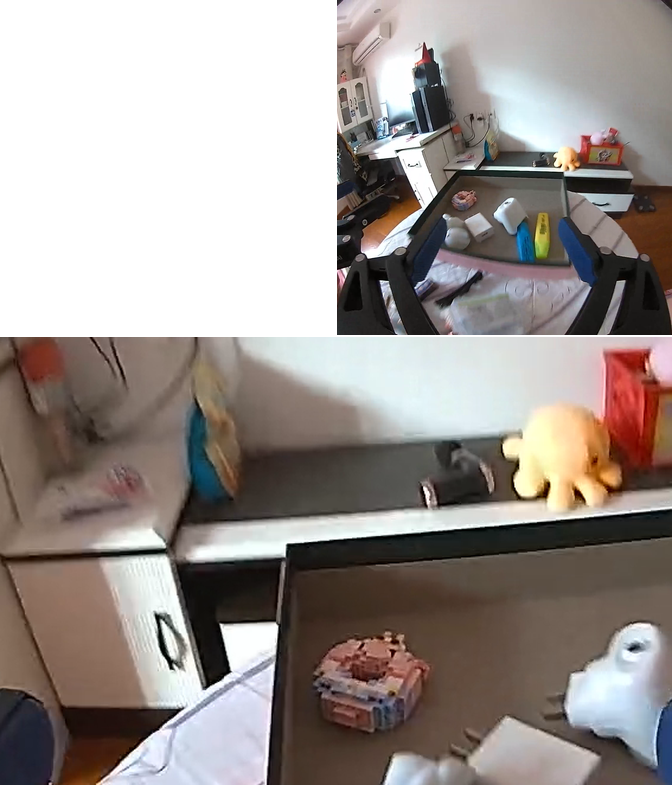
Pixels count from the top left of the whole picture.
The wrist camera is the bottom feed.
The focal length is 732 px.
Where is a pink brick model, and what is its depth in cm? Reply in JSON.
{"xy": [371, 682], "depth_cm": 35.3}
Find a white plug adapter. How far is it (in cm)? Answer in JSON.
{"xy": [627, 694], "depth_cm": 29.8}
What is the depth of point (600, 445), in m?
1.174
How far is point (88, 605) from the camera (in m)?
1.158
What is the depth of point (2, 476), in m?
1.143
